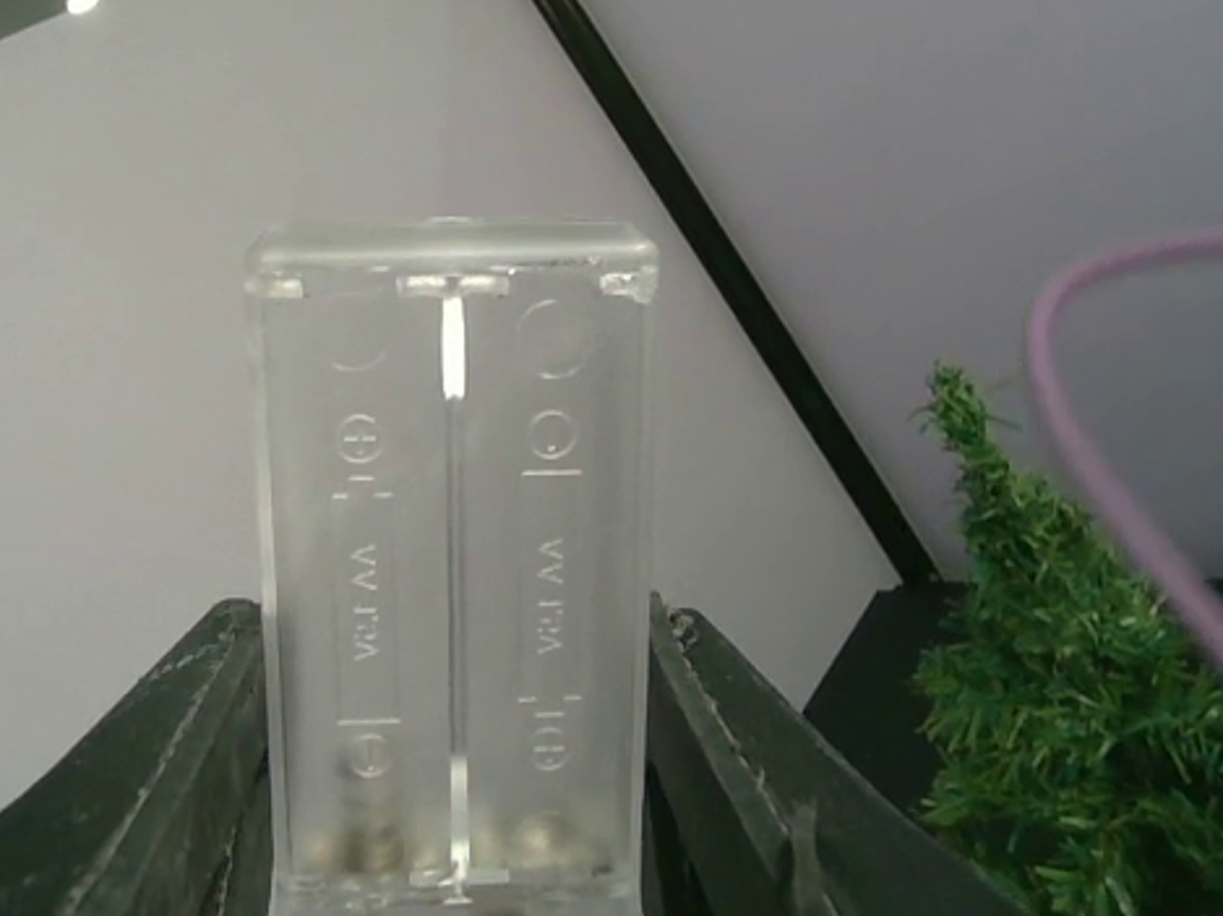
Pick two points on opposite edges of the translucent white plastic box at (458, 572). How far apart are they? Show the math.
Actual span ≈ 3.1 cm
Endpoints: (264, 572), (645, 572)
Span in the image = 645 - 264 = 381 px
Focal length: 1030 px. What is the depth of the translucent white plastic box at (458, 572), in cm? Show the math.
Depth = focal length × actual span / span in the image = 1030 × 3.1 / 381 = 8.4 cm
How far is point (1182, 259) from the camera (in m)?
0.812
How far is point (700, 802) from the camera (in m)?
0.072
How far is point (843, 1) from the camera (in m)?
0.891
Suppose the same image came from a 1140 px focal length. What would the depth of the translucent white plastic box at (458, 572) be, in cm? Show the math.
Depth = focal length × actual span / span in the image = 1140 × 3.1 / 381 = 9.3 cm
